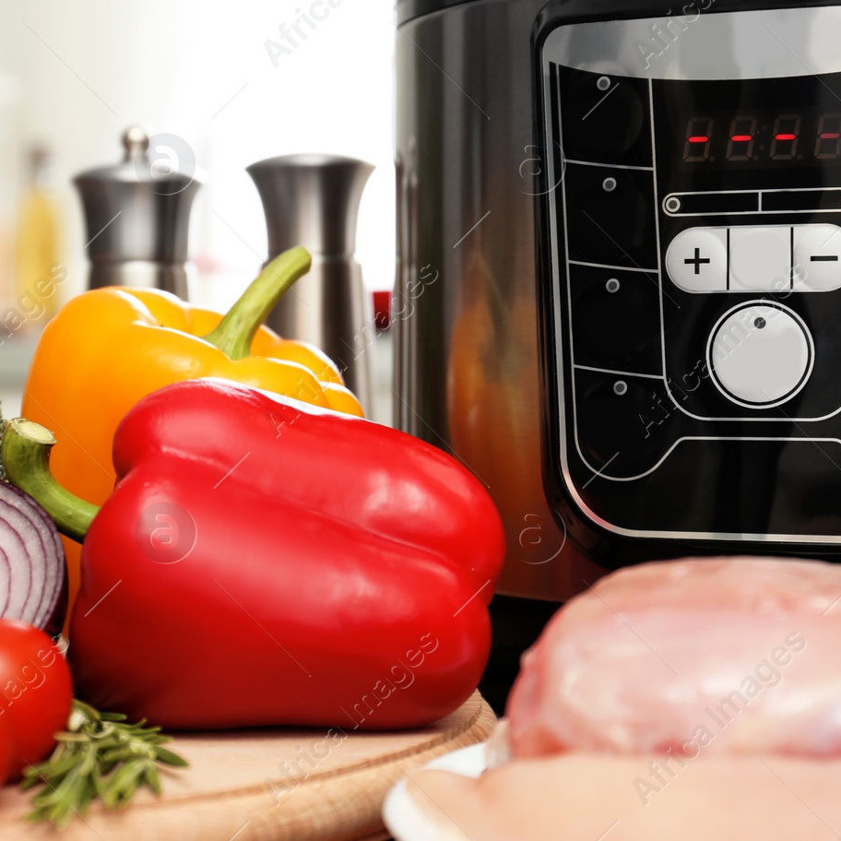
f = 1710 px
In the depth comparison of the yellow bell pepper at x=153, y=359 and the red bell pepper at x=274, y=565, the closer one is the red bell pepper.
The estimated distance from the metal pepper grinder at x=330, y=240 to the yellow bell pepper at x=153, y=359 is 11.0 centimetres.
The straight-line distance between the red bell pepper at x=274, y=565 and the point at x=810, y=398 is 13.5 centimetres.
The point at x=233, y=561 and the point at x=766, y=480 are 13.0 centimetres apart.
